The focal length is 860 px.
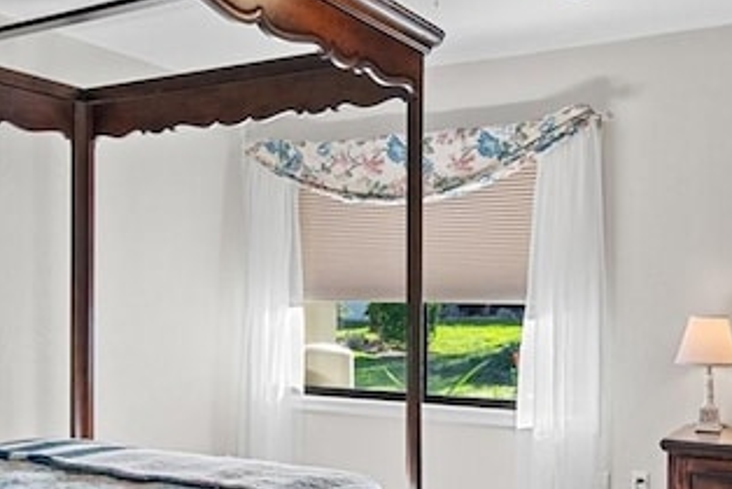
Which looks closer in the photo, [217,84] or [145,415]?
[217,84]

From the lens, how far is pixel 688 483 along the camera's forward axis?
3.13 metres

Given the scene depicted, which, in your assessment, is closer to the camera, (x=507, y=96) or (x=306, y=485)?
(x=306, y=485)

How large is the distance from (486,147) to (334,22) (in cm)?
194

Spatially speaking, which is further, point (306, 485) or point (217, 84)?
point (217, 84)

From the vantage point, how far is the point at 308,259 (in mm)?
4911

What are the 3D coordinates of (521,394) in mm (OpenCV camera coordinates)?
(746, 722, 4021)

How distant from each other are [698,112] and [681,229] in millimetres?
526

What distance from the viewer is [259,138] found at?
16.7 ft

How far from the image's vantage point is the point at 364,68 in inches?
99.1

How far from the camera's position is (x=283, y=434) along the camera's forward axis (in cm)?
473

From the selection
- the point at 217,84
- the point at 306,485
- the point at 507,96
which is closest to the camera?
the point at 306,485

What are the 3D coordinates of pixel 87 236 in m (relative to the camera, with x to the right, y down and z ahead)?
(-1.21, -0.03, 4.00)

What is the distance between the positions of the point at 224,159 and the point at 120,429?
1.61 metres

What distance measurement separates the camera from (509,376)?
170 inches

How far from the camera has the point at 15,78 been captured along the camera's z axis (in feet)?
12.1

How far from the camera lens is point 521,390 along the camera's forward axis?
13.2ft

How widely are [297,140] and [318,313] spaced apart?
984 mm

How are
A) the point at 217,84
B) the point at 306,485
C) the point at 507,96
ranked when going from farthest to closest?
the point at 507,96, the point at 217,84, the point at 306,485

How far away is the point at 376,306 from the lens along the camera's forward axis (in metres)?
4.79

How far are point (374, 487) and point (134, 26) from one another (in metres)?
2.40

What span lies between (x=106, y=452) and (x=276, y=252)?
1.87 m

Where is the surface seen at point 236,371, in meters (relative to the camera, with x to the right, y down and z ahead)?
(-0.71, 0.72, 4.93)
